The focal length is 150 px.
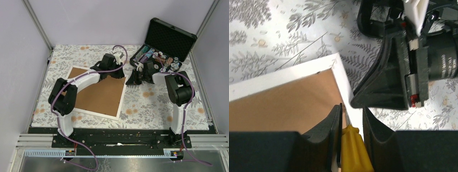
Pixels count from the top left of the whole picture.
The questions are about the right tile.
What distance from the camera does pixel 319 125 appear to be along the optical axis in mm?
93

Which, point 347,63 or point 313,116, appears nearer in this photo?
point 313,116

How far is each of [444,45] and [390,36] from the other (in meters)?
0.059

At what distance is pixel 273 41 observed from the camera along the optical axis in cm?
22.4

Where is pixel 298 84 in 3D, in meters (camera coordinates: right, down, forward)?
(-0.060, -0.003, 0.211)

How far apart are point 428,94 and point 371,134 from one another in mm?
119

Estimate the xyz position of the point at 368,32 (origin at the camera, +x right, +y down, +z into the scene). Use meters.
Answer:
(0.041, -0.087, 0.251)

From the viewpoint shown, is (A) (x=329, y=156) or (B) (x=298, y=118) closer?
(A) (x=329, y=156)

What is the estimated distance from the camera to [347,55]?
0.255m

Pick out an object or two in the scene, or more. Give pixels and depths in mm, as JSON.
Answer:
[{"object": "yellow-handled screwdriver", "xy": [352, 145], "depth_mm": 94}]

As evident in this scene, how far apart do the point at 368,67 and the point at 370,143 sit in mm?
192

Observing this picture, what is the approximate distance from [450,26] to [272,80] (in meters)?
0.216

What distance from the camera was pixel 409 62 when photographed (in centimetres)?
15.8

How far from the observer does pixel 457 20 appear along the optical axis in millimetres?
287

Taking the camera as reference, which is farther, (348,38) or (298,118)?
(348,38)

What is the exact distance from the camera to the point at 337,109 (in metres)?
0.126

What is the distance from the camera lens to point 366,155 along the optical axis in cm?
8.8

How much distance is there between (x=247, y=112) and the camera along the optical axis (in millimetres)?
195
